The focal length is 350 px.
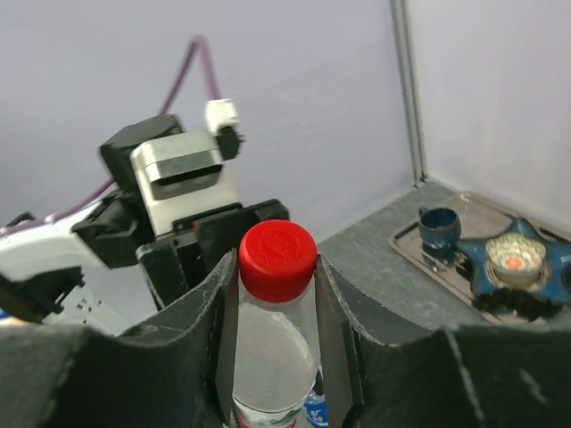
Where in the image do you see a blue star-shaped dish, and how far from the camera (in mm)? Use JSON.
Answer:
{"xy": [480, 273], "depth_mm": 657}

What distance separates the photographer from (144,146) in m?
0.188

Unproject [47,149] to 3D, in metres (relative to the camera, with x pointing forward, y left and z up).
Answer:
(0.649, 0.444, 0.123)

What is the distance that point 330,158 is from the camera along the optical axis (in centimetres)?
89.7

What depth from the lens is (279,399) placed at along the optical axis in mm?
185

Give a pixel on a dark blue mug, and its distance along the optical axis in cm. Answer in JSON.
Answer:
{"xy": [439, 227], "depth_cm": 77.5}

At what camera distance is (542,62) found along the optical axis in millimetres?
578

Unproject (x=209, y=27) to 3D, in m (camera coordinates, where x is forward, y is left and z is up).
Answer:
(0.664, 0.143, 0.360)

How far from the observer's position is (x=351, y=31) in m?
0.772

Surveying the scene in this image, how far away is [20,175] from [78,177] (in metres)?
0.095

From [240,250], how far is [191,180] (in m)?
0.079

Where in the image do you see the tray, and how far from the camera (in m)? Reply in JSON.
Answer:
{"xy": [406, 245], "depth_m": 0.805}

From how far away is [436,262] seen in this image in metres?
0.738

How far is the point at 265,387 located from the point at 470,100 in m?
0.775

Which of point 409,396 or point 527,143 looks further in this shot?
point 527,143

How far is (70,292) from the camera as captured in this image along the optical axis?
490mm

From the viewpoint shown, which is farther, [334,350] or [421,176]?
[421,176]

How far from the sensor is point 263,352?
0.175 metres

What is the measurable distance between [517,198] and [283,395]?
780mm
